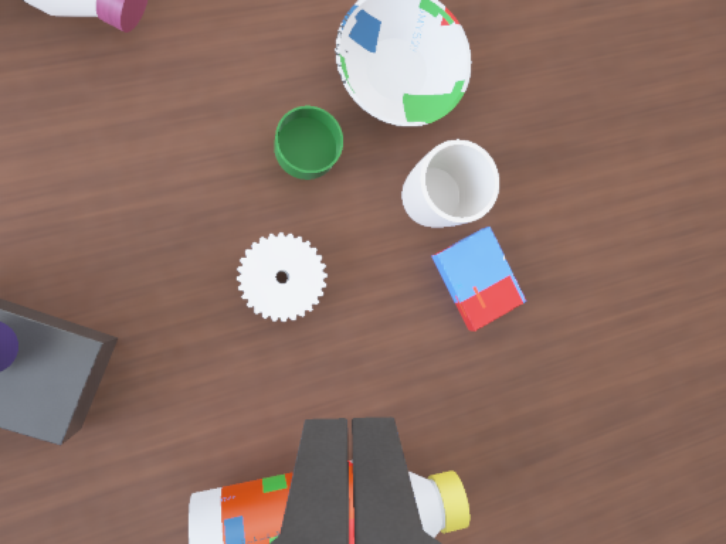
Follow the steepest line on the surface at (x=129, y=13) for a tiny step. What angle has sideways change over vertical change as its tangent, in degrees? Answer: 0 deg
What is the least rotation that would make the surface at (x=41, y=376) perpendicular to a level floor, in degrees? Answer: 90 deg
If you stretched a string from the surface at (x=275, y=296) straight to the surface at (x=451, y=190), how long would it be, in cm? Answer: 12.8 cm
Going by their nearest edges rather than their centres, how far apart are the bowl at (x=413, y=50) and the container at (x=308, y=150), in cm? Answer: 1.6 cm
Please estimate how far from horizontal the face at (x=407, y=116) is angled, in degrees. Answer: 44 deg
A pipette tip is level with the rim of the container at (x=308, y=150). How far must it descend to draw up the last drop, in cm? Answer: 1.6 cm
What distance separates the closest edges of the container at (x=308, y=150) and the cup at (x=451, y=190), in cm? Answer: 4.2 cm
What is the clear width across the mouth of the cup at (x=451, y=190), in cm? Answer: 4.0 cm
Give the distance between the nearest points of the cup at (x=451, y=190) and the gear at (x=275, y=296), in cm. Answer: 6.0 cm
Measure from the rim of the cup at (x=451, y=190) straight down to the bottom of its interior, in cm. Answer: 4.4 cm
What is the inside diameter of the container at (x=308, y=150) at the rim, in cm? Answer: 3.6 cm
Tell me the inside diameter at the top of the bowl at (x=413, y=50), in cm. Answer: 7.8 cm
